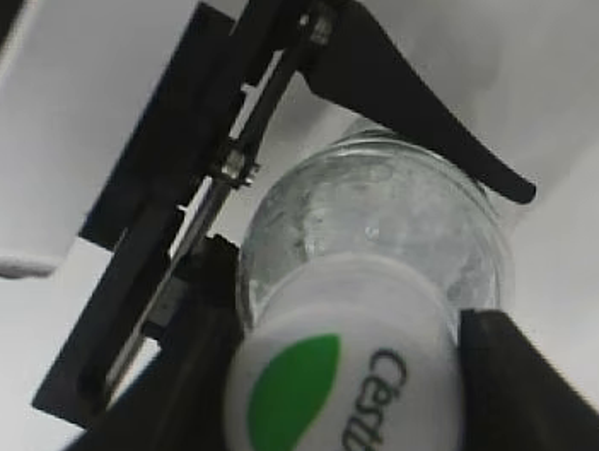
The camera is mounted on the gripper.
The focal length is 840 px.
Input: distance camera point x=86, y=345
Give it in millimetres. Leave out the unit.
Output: 234
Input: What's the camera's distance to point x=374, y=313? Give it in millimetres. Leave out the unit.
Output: 101
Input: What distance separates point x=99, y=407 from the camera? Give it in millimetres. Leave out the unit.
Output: 243
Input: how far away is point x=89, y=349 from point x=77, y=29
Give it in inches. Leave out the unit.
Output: 5.1
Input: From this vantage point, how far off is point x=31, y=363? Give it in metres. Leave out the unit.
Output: 0.331
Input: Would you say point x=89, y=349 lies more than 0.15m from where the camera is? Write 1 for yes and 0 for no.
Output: 1
